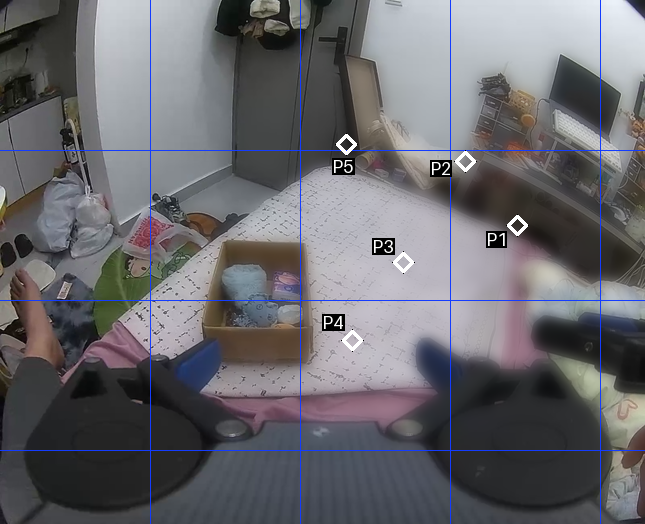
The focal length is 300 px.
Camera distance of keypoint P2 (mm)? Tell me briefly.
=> I'd estimate 1068 millimeters.
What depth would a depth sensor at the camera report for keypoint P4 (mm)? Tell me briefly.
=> 502 millimeters, roughly.
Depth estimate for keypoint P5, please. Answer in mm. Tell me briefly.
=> Roughly 1117 millimeters from the viewpoint.
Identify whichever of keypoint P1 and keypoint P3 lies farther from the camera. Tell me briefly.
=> Keypoint P1, by depth.
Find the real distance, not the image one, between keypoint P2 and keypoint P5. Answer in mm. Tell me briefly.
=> Roughly 496 millimeters in a straight line.
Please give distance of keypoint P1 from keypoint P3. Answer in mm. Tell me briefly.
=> 825 millimeters or so.
